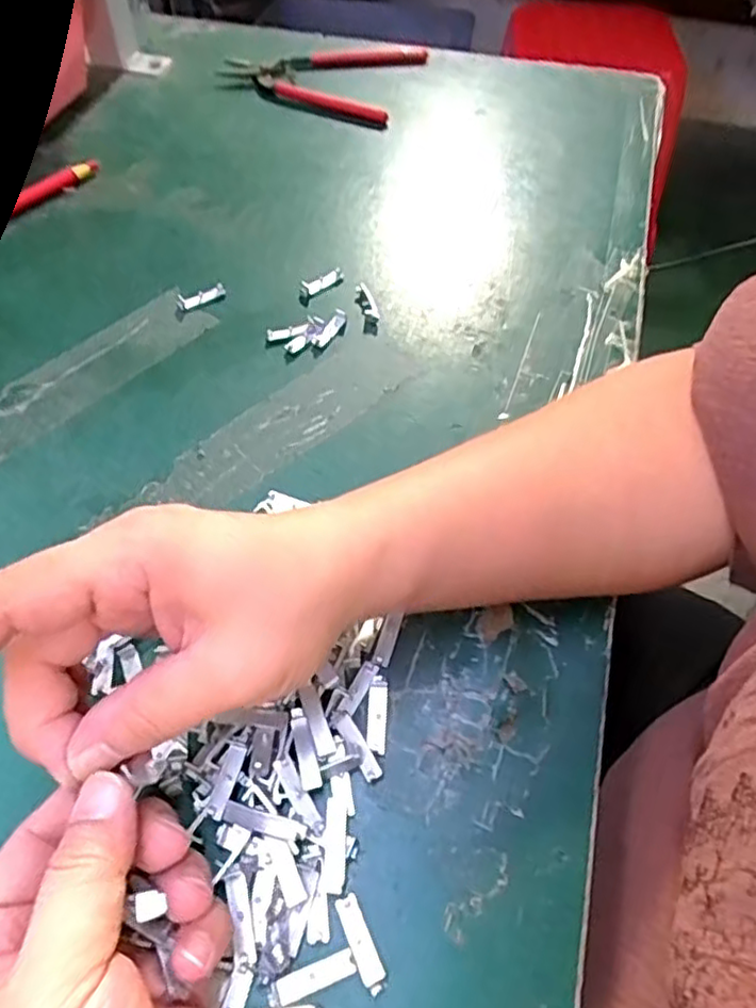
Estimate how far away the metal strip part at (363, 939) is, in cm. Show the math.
Opposite edges: (341, 897), (379, 992)
Real size across the view ≈ 3.4 cm
Size in pixels = √((379 - 341)² + (992 - 897)²) = 102 px
Focal length ≈ 690 px
Depth = focal length × real size / size in pixels = 690 × 3.4 / 102 = 23.0 cm
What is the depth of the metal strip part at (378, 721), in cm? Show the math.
Opposite edges: (379, 675), (375, 753)
Real size across the view ≈ 3.1 cm
Size in pixels = √((379 - 375)² + (753 - 675)²) = 78 px
Depth = focal length × real size / size in pixels = 690 × 3.1 / 78 = 27.4 cm
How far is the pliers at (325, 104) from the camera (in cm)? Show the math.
Opposite edges: (224, 64), (425, 64)
Real size across the view ≈ 16.5 cm
Size in pixels = 425 - 224 = 201 px
Depth = focal length × real size / size in pixels = 690 × 16.5 / 201 = 56.6 cm
